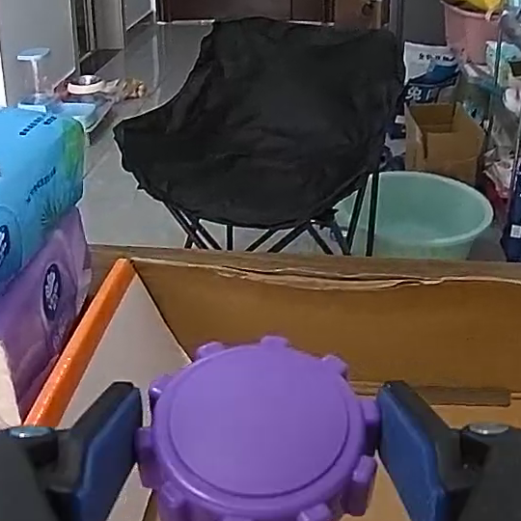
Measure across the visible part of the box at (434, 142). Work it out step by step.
Actual span ≈ 22.9 cm
Opposite edges: (407, 142), (483, 144)
Span in pixels = √((483 − 407)² + (144 − 142)²) = 76 px
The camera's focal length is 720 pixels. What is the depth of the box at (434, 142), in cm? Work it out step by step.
Distance = focal length × actual span / span in pixels = 720 × 22.9 / 76 = 216.9 cm
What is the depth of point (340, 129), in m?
1.503
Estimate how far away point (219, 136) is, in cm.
157.7
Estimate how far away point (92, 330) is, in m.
0.280
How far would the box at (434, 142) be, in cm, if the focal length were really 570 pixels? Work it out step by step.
Distance = focal length × actual span / span in pixels = 570 × 22.9 / 76 = 171.8 cm
